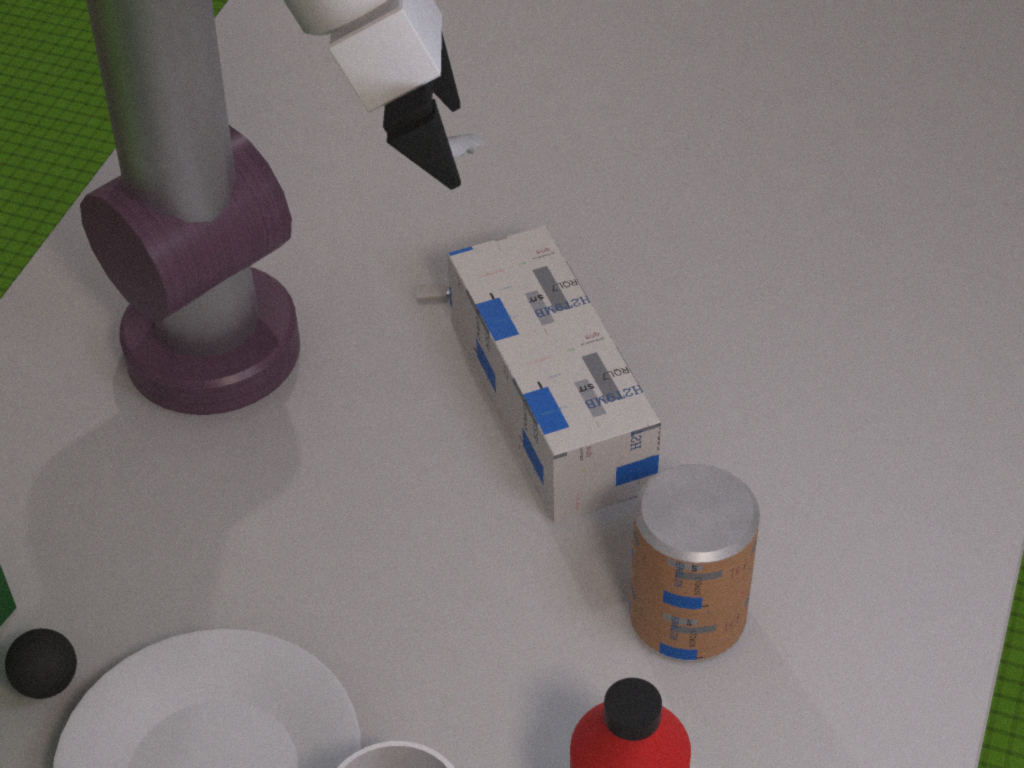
In this image, the spot at pixel x=713, y=342 is behind the ball at x=40, y=663 by roughly 22 cm.
Seen from the camera, the box at x=553, y=373 lies at a depth of 120 cm.
Along the camera's viewing axis, the can at x=692, y=561 is 105 cm out.
